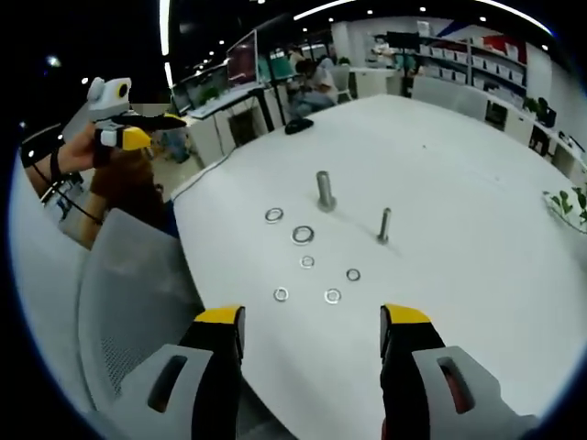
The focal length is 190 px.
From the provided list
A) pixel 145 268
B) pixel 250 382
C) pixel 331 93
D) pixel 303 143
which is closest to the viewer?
pixel 250 382

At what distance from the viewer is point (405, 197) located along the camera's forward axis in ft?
0.99

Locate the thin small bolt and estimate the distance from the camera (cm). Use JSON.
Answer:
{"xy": [384, 225], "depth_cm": 22.8}

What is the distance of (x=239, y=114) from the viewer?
1865 millimetres

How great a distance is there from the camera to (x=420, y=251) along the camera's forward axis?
228mm

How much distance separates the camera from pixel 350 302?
0.21 metres

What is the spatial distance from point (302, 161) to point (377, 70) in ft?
10.29

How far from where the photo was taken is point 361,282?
221 mm

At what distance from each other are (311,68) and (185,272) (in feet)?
7.27

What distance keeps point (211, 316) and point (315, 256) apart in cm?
18.8

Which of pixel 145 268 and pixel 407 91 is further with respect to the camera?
pixel 407 91

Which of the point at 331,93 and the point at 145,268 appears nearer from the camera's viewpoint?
the point at 145,268

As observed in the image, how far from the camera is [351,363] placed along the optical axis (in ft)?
0.52

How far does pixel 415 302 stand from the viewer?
0.612ft

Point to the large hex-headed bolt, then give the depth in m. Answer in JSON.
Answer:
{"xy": [326, 192], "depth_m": 0.295}

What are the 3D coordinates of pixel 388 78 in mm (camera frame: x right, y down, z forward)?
(1428, -2350, 2270)

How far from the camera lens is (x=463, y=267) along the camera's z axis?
7.56 inches

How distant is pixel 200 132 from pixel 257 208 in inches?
79.74

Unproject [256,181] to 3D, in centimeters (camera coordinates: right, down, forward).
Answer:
(-10.0, -9.6, 42.9)
